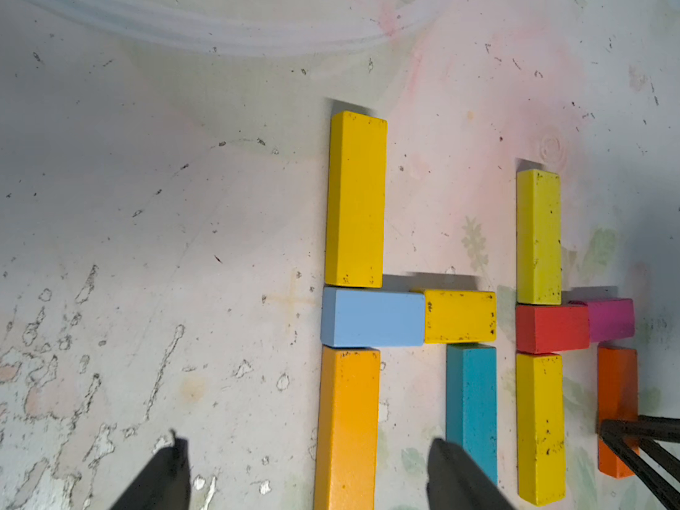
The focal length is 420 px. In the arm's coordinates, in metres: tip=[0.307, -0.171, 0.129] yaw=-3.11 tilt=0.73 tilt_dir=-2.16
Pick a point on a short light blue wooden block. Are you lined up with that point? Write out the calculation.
Short light blue wooden block: at (372, 319)
Going straight down, the gripper lands at: (197, 348)
Error right in the picture ≈ 0.089 m
Error up in the picture ≈ 0.008 m
Picture right, in the arm's axes = (cos(yaw), sin(yaw)) = (cos(-3.11), sin(-3.11)) = (-1.000, -0.032)
Picture up, in the arm's axes = (-sin(yaw), cos(yaw)) = (0.032, -1.000)
Move = error right · picture right + error up · picture up = 0.089 · (-1.000, -0.032) + 0.008 · (0.032, -1.000) = (-0.089, -0.011) m
Target = tip + move = (0.307, -0.171) + (-0.089, -0.011) = (0.218, -0.182) m
Length of the move = √((-0.089)² + (-0.011)²) = 0.090 m
Lined up (within 0.02 m)? 0.090 ≥ 0.02, so no
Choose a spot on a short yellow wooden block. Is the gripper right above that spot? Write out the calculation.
Short yellow wooden block: at (356, 131)
Going straight down, the gripper lands at: (197, 348)
Error right in the picture ≈ 0.080 m
Error up in the picture ≈ 0.105 m
Picture right, in the arm's axes = (cos(yaw), sin(yaw)) = (cos(-3.11), sin(-3.11)) = (-1.000, -0.032)
Picture up, in the arm's axes = (-sin(yaw), cos(yaw)) = (0.032, -1.000)
Move = error right · picture right + error up · picture up = 0.080 · (-1.000, -0.032) + 0.105 · (0.032, -1.000) = (-0.077, -0.108) m
Target = tip + move = (0.307, -0.171) + (-0.077, -0.108) = (0.230, -0.279) m
Length of the move = √((-0.077)² + (-0.108)²) = 0.133 m
Lined up (within 0.02 m)? 0.133 ≥ 0.02, so no
